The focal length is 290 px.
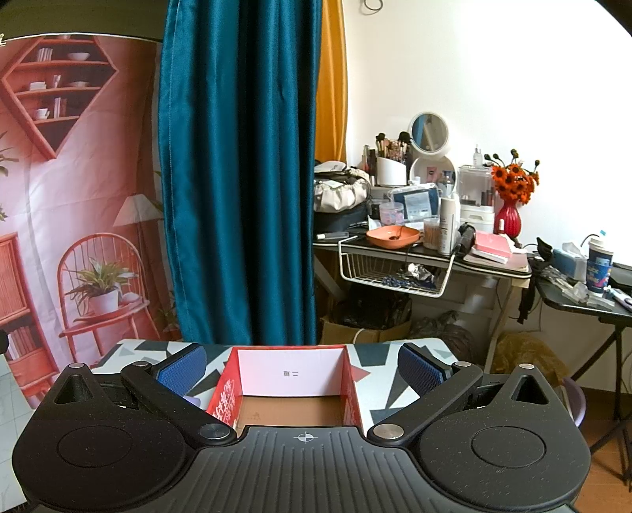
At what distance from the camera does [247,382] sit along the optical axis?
1.923 ft

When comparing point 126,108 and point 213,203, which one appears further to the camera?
point 126,108

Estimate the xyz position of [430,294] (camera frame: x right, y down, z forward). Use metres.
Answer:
(0.351, 0.046, 0.754)

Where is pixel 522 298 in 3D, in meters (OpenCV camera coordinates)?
(0.650, 0.061, 0.692)

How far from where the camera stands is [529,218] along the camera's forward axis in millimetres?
945

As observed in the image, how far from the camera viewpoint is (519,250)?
2.384 ft

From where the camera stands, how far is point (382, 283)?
858mm

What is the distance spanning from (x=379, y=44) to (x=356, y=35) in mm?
120

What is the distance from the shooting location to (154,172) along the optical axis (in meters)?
1.11

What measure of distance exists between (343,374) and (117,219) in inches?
41.39

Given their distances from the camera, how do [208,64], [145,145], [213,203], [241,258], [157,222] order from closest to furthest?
[208,64] → [213,203] → [241,258] → [145,145] → [157,222]

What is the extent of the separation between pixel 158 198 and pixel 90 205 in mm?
344

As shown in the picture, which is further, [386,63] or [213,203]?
[386,63]

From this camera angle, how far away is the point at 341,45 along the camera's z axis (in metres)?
0.93

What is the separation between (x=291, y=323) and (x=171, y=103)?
74.3 centimetres

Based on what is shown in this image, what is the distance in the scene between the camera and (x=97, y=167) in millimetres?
870

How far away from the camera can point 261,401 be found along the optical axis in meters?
0.58
